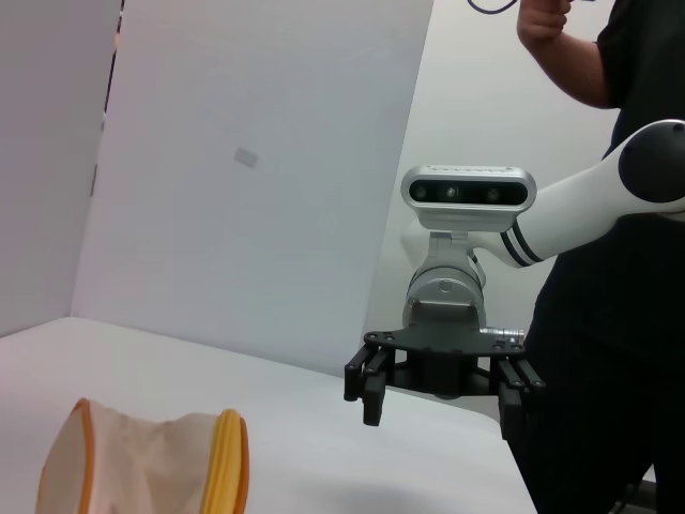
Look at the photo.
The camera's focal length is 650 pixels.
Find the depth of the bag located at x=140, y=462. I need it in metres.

Depth: 0.293m.

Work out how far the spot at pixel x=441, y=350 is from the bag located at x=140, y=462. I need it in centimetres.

19.2cm

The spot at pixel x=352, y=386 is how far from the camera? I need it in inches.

That's 16.7in.

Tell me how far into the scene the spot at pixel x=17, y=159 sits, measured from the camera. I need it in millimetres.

Close to 704mm.

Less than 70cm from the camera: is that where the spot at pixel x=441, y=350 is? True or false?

True

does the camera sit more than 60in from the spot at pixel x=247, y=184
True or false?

False

